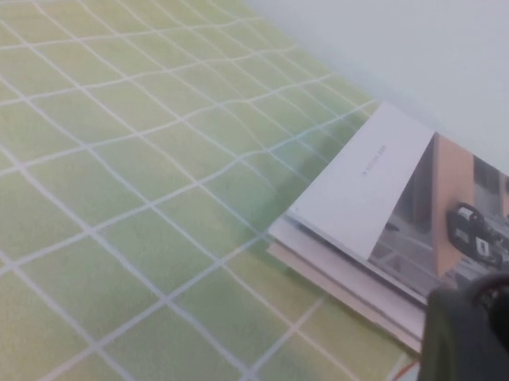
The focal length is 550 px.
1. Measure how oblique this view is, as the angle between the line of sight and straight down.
57°
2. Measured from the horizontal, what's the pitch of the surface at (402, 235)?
0°
